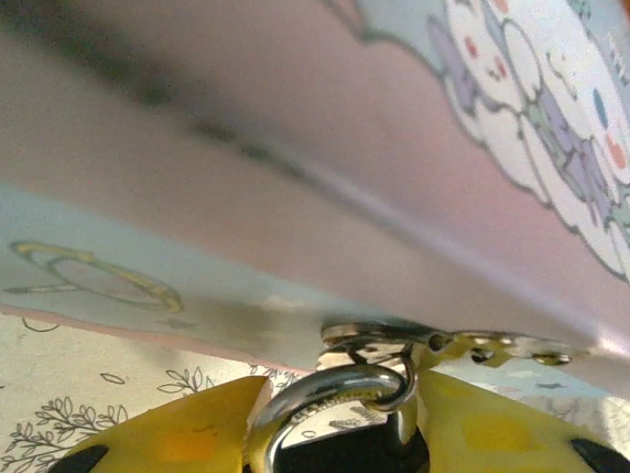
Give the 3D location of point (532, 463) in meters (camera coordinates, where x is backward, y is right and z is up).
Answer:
(-0.058, 0.030, -0.032)

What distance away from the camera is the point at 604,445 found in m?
0.06

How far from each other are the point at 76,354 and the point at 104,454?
0.141ft

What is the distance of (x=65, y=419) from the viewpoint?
0.10 meters

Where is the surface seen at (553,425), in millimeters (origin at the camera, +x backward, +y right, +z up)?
(-66, 38, -30)

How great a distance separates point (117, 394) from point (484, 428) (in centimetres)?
8.3

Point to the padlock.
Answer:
(326,471)

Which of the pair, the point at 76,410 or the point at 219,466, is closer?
the point at 219,466

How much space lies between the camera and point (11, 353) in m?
0.09

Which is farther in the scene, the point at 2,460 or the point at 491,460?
the point at 2,460

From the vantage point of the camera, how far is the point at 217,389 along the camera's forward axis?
8.4 centimetres

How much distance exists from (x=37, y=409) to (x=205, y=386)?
3.8 cm

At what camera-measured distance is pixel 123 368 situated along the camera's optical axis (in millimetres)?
105

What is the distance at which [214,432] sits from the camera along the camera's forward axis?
6.9cm

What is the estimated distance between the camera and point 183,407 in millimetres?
77

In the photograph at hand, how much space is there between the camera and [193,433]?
0.235 ft

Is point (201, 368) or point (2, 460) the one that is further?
point (201, 368)

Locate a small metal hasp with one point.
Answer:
(376,336)
